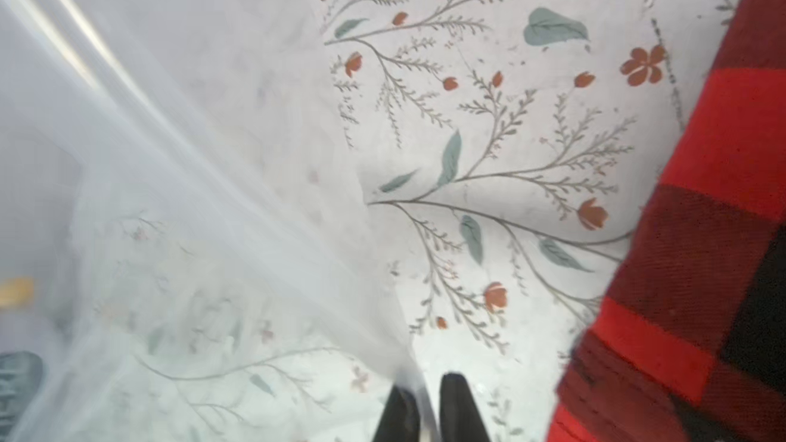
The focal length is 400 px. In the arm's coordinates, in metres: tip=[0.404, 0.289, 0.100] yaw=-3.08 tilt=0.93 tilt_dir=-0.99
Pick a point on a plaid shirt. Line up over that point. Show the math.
Plaid shirt: pixel (782, 390)
Going straight down, the gripper lands at: (548, 362)
Error right in the picture ≈ 0.070 m
Error up in the picture ≈ 0.000 m
Picture right, in the arm's axes = (cos(yaw), sin(yaw)) = (cos(-3.08), sin(-3.08)) = (-0.998, -0.062)
Picture up, in the arm's axes = (-sin(yaw), cos(yaw)) = (0.062, -0.998)
Move = error right * picture right + error up * picture up = 0.070 * (-0.998, -0.062) + 0.000 * (0.062, -0.998) = (-0.070, -0.004) m
Goal = tip + move = (0.404, 0.289) + (-0.070, -0.004) = (0.334, 0.285) m
Distance to move = sqrt((-0.070)^2 + (-0.004)^2) = 0.070 m
Lined up before moving (within 0.02 m)? 0.070 >= 0.02, so no
